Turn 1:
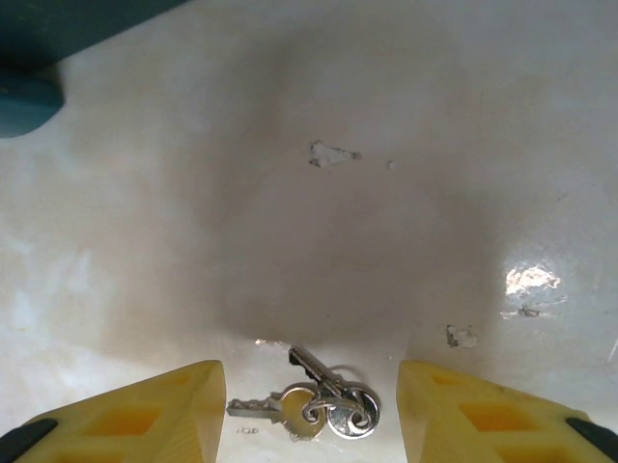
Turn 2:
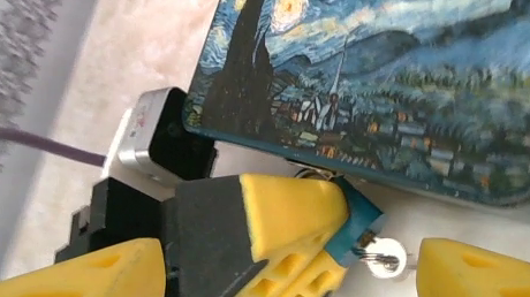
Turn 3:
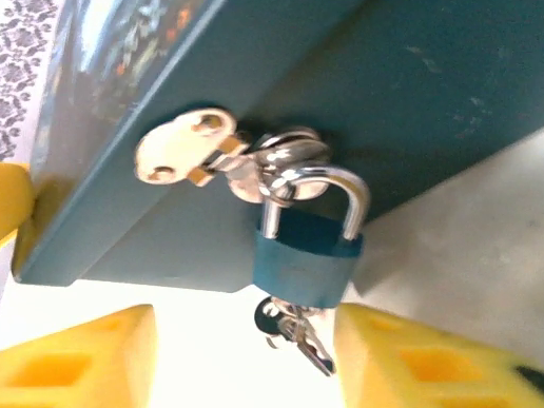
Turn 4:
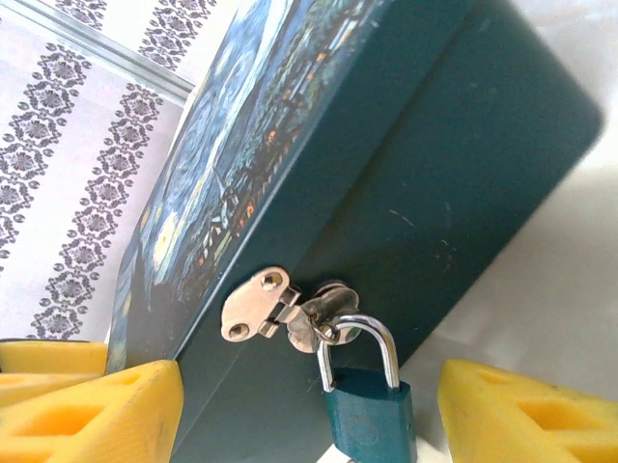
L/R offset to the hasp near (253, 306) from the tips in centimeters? left 1.4 cm
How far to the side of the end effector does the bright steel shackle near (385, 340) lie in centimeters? right 1.8 cm
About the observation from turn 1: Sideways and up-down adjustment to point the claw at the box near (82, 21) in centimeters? left 4.9 cm; up 7.9 cm
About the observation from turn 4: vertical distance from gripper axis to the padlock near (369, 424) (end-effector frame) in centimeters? down 1.5 cm
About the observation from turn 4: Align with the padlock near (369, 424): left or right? right
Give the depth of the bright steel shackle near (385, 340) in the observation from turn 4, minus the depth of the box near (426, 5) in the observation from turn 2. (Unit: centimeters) -4.6 cm
